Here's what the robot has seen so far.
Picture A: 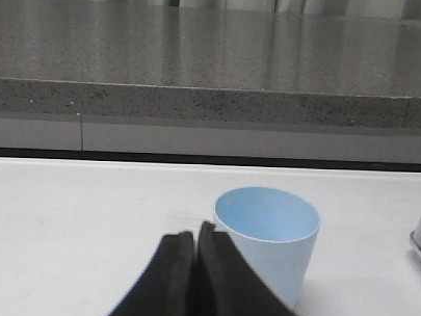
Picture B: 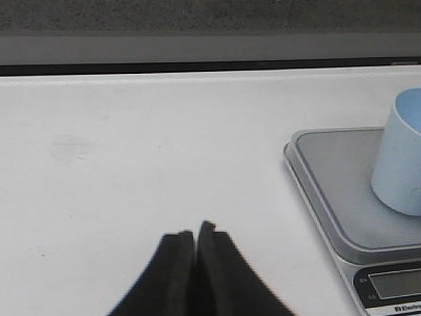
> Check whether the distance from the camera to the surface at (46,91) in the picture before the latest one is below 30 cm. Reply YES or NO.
NO
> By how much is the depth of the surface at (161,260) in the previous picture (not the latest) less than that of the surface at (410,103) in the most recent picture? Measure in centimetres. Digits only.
31
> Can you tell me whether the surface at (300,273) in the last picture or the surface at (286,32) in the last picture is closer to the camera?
surface at (300,273) in the last picture
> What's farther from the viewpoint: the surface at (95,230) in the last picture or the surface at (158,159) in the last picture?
surface at (158,159) in the last picture
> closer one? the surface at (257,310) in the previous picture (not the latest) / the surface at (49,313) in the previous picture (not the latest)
surface at (257,310) in the previous picture (not the latest)
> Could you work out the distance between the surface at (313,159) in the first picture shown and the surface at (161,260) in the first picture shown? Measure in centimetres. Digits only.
54
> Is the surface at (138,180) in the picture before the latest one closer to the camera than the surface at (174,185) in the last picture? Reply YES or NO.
NO
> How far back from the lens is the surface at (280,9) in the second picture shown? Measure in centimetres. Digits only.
55
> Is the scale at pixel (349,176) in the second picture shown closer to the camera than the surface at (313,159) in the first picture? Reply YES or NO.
YES
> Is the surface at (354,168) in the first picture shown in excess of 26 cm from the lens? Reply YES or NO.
YES
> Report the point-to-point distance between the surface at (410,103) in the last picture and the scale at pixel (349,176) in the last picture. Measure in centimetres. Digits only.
8
